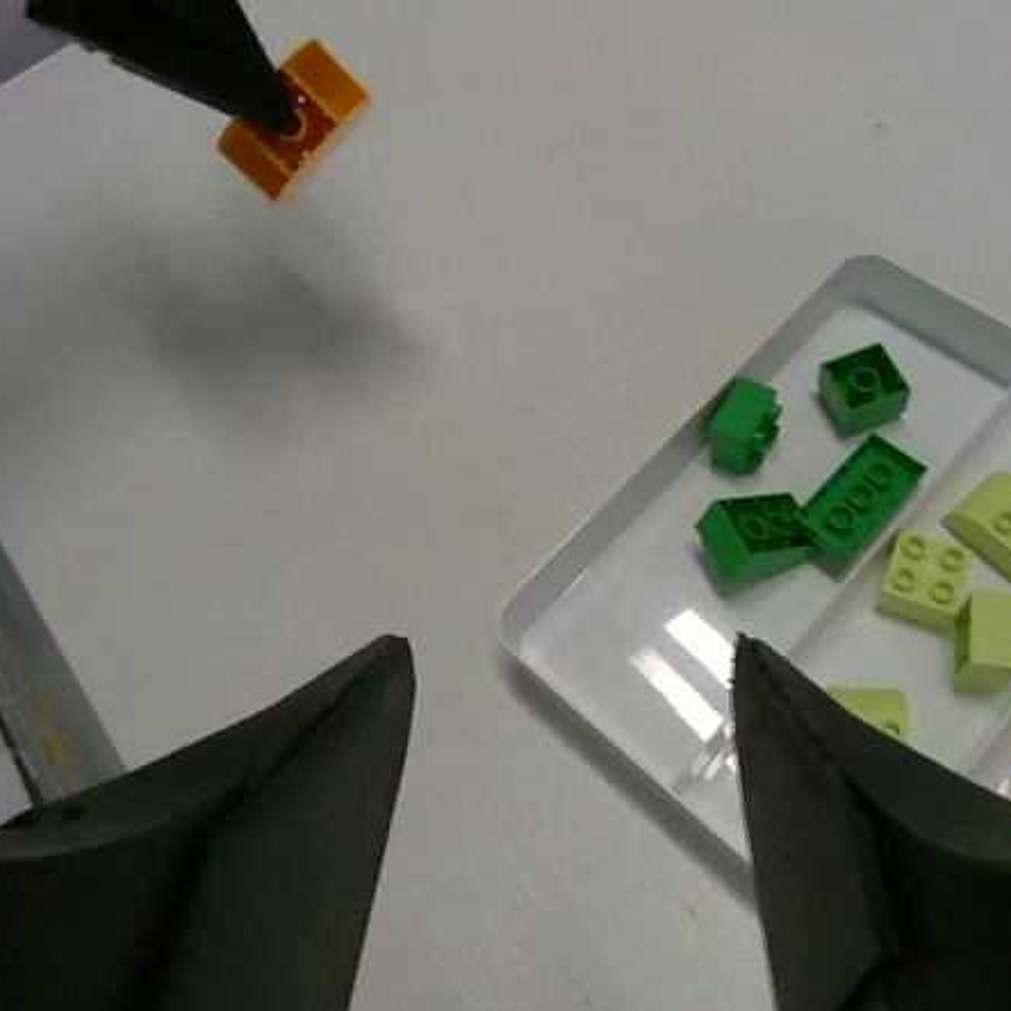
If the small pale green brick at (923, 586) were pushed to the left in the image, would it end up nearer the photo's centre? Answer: yes
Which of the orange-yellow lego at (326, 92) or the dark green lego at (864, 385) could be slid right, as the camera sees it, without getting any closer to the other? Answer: the dark green lego
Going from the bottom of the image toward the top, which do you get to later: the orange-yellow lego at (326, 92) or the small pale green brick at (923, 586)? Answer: the orange-yellow lego
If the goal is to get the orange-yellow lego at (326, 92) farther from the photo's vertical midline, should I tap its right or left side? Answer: right
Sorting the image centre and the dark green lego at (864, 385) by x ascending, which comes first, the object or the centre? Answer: the centre
